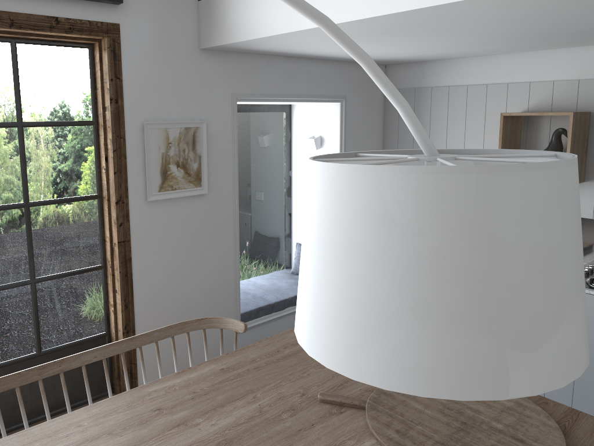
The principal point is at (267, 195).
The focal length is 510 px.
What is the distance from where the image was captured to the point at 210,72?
10.8 ft

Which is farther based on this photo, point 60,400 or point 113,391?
point 113,391

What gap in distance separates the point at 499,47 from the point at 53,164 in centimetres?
282

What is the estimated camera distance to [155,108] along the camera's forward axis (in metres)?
3.06

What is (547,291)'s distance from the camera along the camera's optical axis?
64 cm

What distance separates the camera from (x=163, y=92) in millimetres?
3085

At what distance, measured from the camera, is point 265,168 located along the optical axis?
14.7 feet

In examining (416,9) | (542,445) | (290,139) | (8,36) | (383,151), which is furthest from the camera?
(290,139)

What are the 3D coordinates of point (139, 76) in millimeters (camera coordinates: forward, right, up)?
(2975, -745, 687)

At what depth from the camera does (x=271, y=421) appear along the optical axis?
1686mm

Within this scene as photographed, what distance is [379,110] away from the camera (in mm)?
4449

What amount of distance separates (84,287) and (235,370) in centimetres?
142

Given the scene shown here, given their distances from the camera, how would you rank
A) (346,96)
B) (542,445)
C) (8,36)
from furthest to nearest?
(346,96) → (8,36) → (542,445)

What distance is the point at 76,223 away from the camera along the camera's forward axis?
2.98m

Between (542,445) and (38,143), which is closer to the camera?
(542,445)

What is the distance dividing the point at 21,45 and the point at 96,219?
1.04 meters

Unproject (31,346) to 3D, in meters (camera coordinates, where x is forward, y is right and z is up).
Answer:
(2.89, -1.33, -0.85)

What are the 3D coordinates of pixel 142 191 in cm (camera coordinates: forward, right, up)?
(307, -75, 2)

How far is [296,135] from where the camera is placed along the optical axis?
4.55 metres

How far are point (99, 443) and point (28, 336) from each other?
60.4 inches

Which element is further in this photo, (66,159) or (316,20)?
(66,159)

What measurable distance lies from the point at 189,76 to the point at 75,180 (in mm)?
929

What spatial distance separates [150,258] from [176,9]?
1.52m
